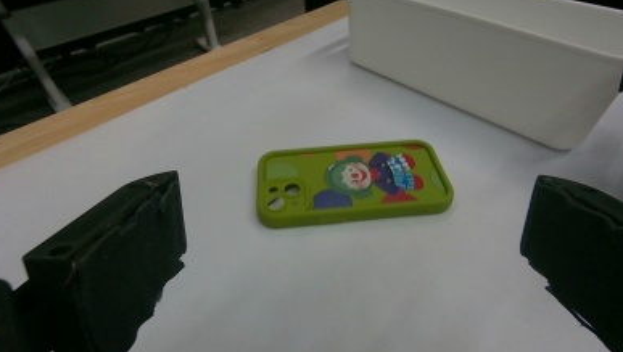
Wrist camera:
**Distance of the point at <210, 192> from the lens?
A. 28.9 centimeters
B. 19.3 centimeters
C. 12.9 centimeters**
A

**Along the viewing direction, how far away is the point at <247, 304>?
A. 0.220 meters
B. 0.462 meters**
A

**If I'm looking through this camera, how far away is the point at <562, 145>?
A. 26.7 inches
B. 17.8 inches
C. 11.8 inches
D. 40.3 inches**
C

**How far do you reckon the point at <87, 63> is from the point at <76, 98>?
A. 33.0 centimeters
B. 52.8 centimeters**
A

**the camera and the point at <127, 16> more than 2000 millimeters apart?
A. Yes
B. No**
B

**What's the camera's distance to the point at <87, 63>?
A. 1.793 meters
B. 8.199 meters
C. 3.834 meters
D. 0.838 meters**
A

